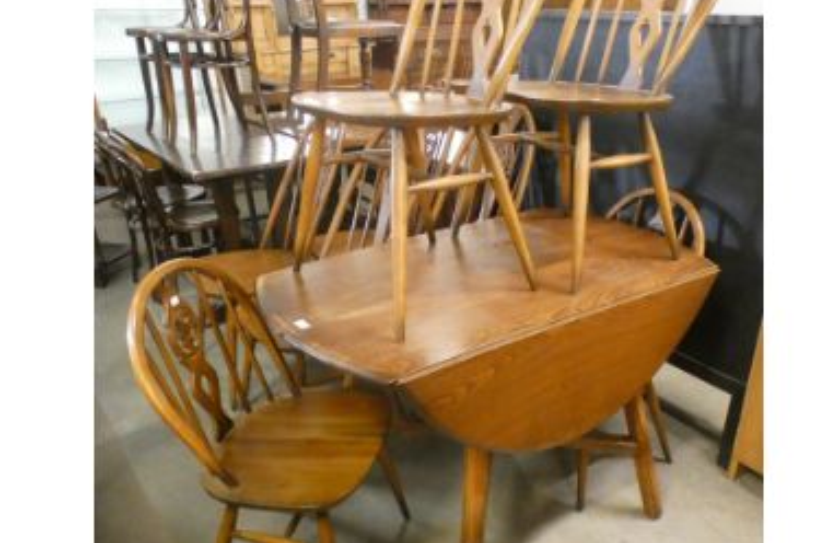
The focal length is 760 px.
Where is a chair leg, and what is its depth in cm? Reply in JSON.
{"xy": [399, 230], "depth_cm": 136.1}
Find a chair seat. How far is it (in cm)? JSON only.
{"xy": [401, 108], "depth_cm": 142.6}
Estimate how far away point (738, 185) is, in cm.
185.4
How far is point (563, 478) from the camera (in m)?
2.062
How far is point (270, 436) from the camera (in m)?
1.650
